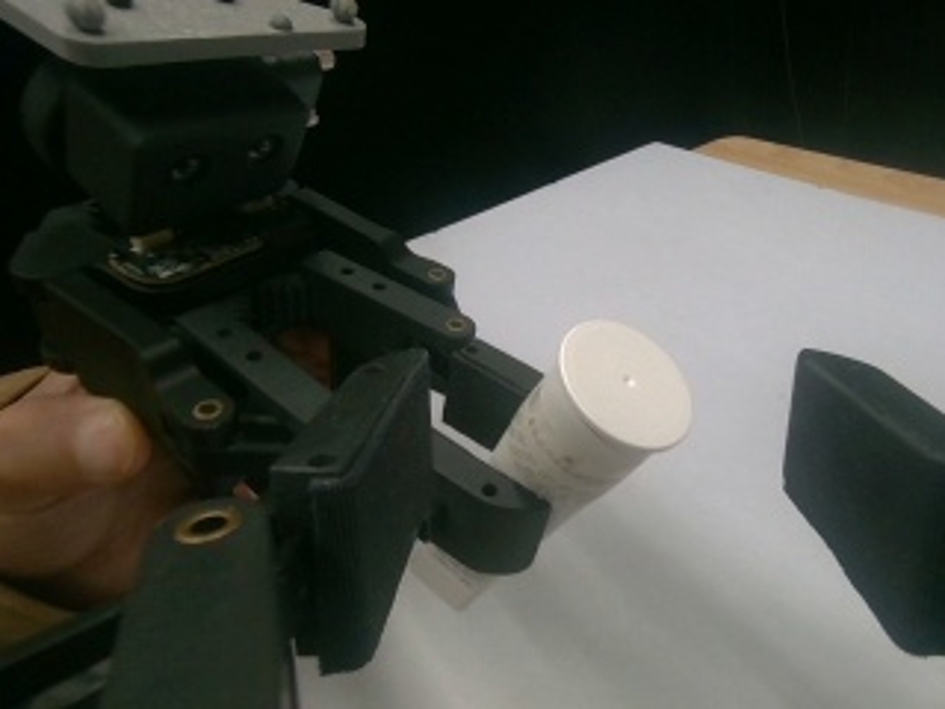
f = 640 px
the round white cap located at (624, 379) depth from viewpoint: 0.11 m
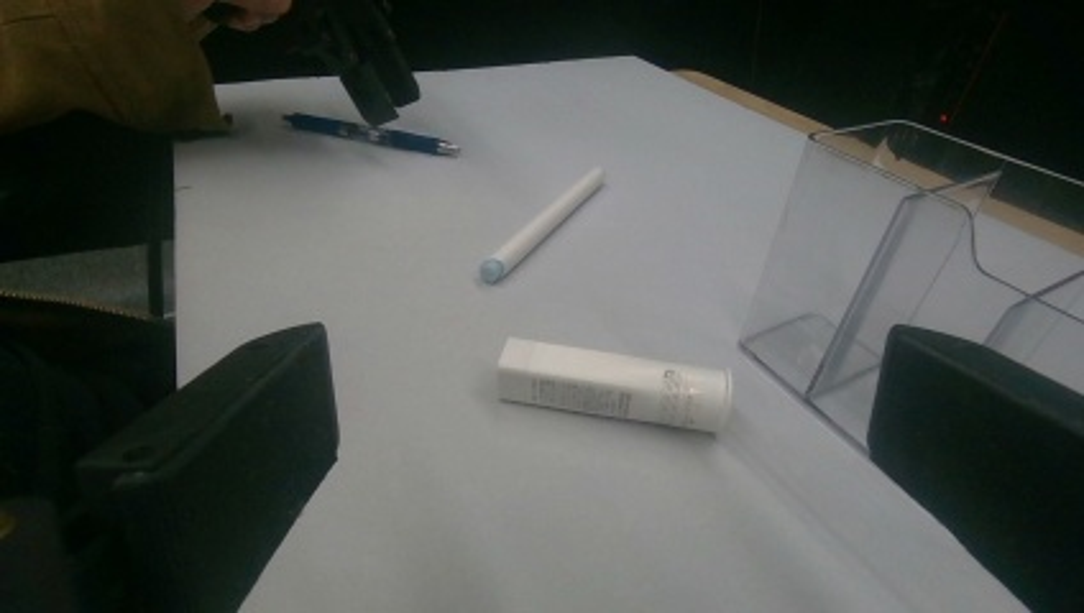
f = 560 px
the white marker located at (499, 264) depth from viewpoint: 0.29 m
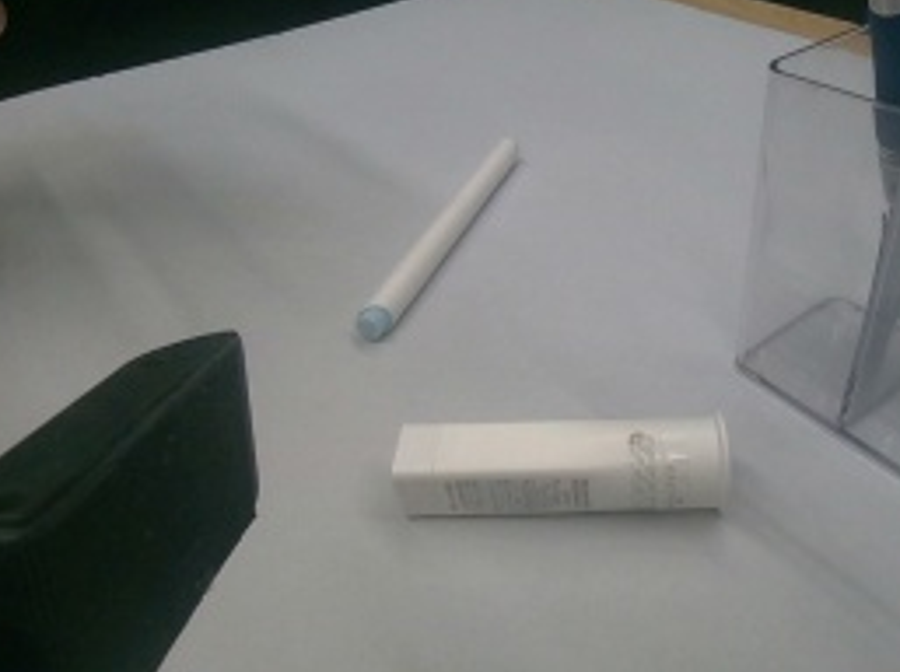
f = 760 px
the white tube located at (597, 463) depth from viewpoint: 0.20 m
